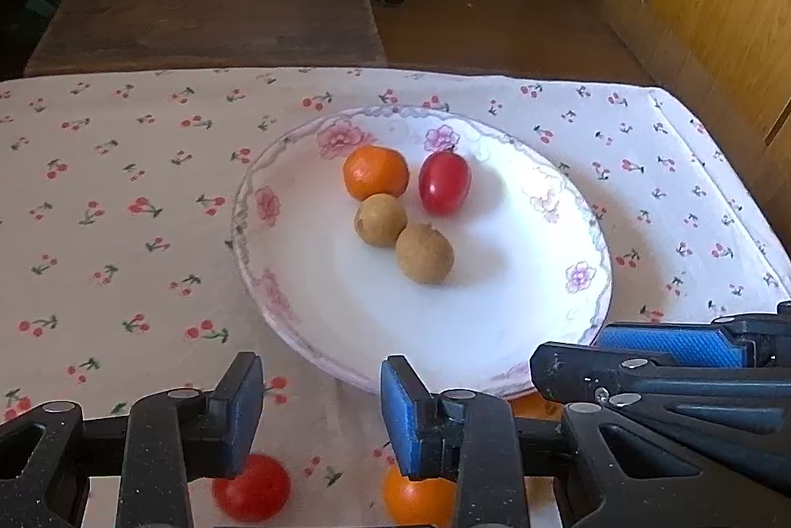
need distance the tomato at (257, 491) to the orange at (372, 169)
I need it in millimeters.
The distance is about 164 millimeters.
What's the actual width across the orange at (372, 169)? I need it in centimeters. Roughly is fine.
Approximately 3 centimeters.
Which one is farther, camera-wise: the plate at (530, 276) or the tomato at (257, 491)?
The plate lies farther out.
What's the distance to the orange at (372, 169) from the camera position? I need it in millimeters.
Maybe 286 millimeters.
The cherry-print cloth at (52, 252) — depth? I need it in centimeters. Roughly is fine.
I'd say 27 centimeters.
